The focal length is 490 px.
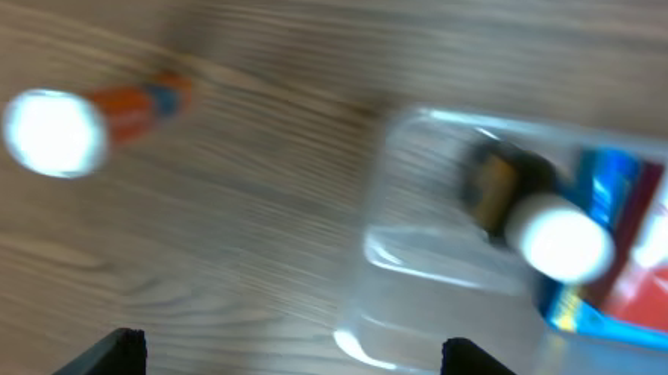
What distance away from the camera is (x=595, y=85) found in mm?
304

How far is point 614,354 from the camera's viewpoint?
353 mm

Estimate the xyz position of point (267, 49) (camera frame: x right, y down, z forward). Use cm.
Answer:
(-4.1, -8.6, 30.4)

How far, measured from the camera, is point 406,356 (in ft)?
1.19

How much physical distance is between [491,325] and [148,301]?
24.7 cm

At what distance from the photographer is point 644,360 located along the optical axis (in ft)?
1.16

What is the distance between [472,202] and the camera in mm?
304

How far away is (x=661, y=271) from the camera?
0.865 feet

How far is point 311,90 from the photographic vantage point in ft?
1.02

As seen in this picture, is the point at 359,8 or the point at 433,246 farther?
the point at 433,246

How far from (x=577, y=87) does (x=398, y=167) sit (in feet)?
0.38

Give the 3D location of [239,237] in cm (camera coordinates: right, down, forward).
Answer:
(-6.7, 3.5, 34.1)

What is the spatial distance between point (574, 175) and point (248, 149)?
8.10 inches

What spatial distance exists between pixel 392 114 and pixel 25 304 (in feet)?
1.03

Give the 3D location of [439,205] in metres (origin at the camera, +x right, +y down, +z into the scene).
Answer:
(0.068, 0.012, 0.329)

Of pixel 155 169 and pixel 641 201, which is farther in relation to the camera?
pixel 155 169

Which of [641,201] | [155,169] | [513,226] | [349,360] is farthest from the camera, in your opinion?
[349,360]

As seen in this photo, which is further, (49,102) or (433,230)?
(433,230)

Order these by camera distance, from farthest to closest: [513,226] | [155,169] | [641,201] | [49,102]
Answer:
[155,169], [641,201], [513,226], [49,102]

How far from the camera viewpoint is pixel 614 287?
0.887 ft

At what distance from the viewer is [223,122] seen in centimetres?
31.8

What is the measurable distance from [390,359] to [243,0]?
10.45 inches

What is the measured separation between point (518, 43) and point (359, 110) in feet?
0.33
